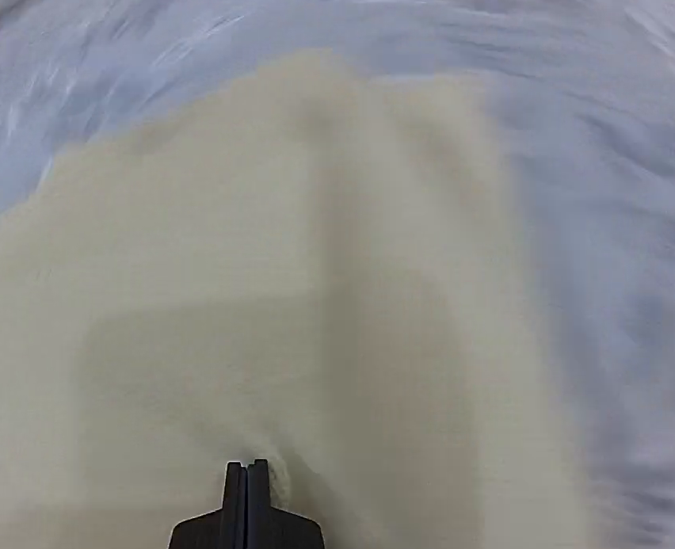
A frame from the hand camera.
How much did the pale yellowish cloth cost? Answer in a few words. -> Can't tell from the photo
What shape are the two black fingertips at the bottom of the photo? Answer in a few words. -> Narrow and straight, side by side
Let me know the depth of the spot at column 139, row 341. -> approximately 15.7 cm
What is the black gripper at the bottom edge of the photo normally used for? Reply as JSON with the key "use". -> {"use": "grasping and holding objects"}
